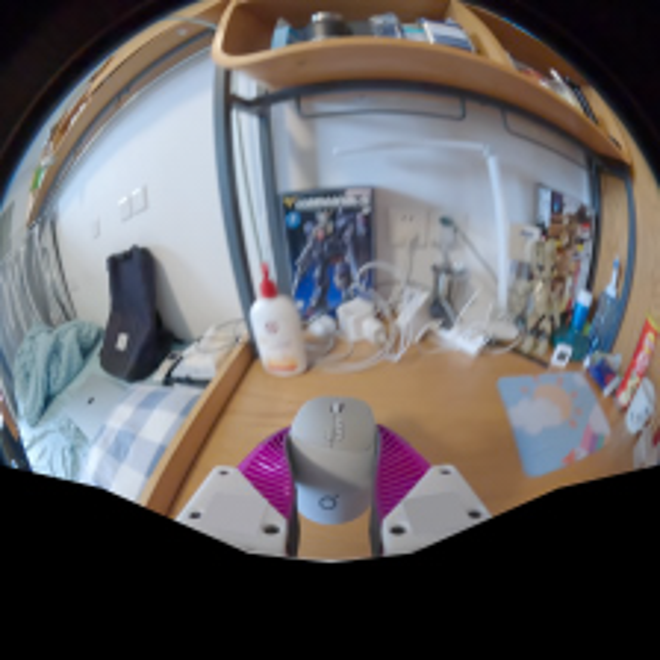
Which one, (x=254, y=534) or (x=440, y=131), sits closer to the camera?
(x=254, y=534)

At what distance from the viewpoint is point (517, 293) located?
493mm

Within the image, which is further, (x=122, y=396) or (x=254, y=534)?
(x=122, y=396)

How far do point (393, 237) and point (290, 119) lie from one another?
0.376 m

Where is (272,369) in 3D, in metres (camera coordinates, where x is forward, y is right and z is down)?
(0.458, -0.106, 0.074)

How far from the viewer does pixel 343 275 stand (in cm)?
54.4

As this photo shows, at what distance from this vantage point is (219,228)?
62.6cm

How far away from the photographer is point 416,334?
0.487 metres

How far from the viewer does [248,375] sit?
47.3 cm

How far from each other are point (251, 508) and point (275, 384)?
38.6cm

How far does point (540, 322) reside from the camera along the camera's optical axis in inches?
16.56

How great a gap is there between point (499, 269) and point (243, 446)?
1.997 feet

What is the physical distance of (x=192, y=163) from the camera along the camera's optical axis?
53.2 cm

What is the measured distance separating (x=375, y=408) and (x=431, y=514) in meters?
0.326

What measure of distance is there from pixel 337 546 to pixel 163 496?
235 mm

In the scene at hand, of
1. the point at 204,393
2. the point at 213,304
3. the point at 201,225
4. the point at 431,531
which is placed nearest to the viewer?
the point at 431,531

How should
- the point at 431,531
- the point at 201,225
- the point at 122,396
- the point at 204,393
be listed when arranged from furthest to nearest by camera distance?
the point at 201,225, the point at 122,396, the point at 204,393, the point at 431,531

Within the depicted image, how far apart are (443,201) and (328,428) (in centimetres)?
54.7

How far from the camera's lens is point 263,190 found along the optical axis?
49.8 cm

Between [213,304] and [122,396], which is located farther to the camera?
[213,304]

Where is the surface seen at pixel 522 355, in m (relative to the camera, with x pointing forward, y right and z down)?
(0.432, 0.409, 0.055)

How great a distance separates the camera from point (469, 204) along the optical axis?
46.9 centimetres

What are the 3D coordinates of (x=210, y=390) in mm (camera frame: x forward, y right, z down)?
(385, -197, 101)
